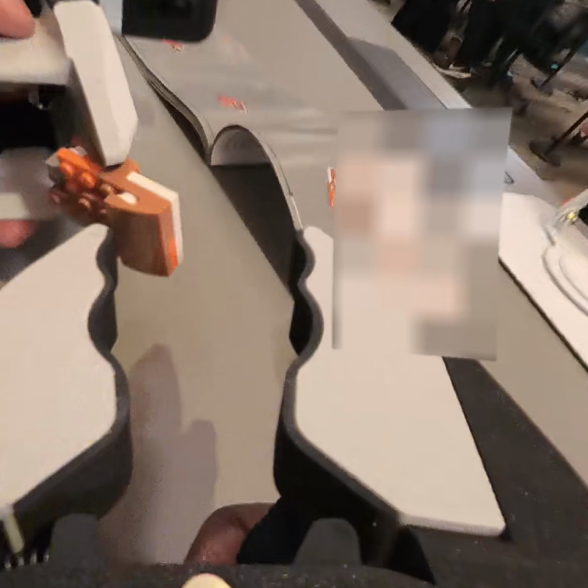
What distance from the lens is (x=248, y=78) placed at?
40.0cm

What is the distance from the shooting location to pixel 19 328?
0.272 feet

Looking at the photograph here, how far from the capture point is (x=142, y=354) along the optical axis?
0.676 feet

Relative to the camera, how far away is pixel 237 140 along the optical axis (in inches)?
12.17

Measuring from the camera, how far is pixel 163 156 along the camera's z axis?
0.293 meters

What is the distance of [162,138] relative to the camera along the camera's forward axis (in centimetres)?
30.4

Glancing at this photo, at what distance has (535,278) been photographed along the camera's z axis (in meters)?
0.425

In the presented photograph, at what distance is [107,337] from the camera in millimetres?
100

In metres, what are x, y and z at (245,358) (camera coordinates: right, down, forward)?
(-0.026, 0.029, 0.234)

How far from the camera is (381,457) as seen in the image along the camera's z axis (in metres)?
0.075
